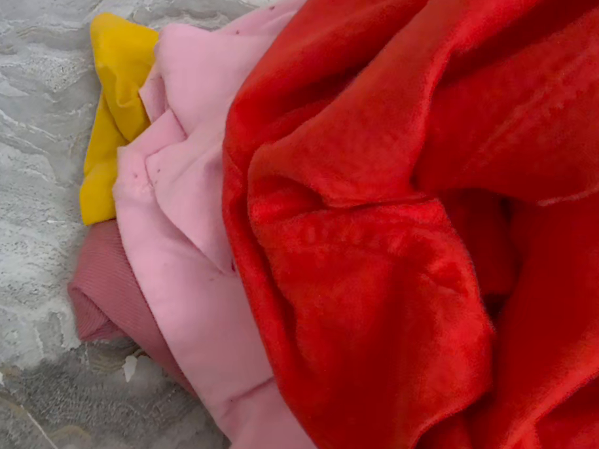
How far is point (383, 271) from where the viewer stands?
0.405 feet

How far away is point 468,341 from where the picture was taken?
0.116m

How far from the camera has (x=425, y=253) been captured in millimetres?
121

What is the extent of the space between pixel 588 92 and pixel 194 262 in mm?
133

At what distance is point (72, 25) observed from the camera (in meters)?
0.323

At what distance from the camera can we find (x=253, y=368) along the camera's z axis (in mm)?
181

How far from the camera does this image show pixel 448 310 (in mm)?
117

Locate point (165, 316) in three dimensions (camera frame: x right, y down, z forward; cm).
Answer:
(-5.8, 3.7, 18.0)

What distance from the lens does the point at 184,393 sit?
0.699 feet

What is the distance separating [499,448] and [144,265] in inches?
5.39

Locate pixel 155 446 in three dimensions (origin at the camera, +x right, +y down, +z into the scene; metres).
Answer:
(-0.069, 0.100, 0.193)

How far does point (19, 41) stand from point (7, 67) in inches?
1.06

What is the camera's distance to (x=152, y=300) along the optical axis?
0.589 ft

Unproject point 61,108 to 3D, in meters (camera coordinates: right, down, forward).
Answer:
(-0.159, -0.072, 0.277)

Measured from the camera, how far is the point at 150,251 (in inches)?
7.10

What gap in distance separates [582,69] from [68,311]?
0.216 metres
